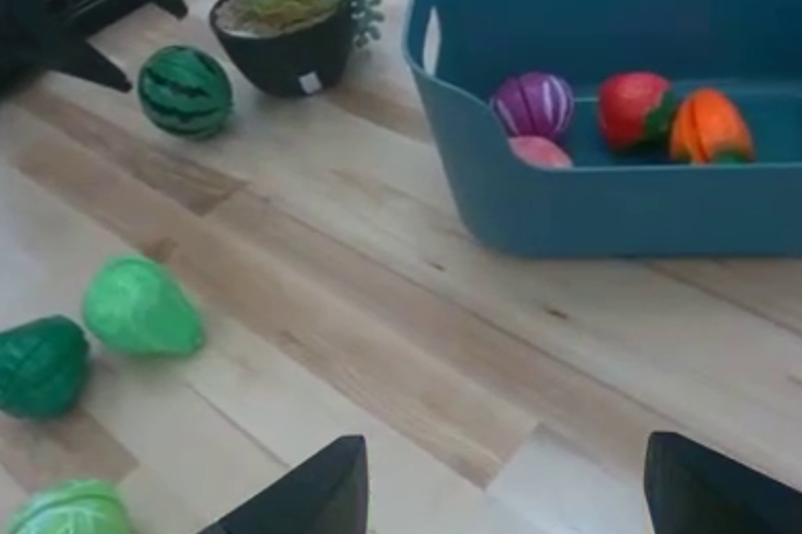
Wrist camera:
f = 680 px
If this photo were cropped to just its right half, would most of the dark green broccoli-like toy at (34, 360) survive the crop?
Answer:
no
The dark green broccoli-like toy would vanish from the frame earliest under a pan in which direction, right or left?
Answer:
right
